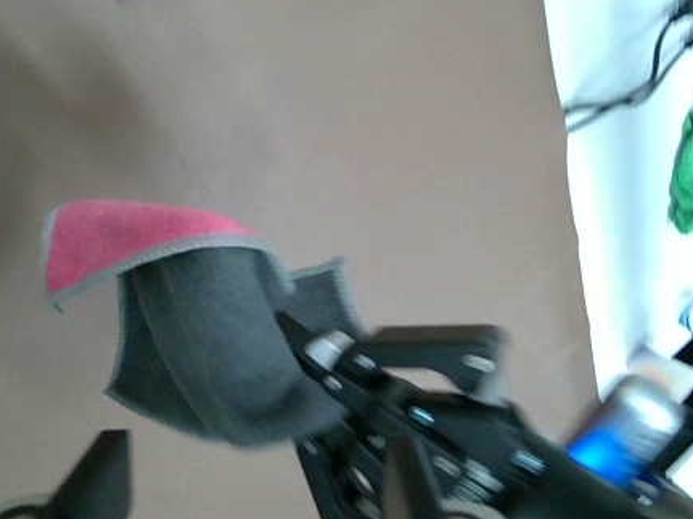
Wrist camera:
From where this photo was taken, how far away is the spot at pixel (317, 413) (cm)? 26.0 cm.
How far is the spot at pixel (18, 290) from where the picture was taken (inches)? Looks like 16.9 in.
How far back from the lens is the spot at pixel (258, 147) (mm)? Somewhere near 491 mm.
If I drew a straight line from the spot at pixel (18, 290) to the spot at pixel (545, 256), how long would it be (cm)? I'd say 61.4 cm.
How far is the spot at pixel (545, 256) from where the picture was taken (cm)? It's about 80.5 cm away.
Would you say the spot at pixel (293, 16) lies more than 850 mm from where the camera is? no
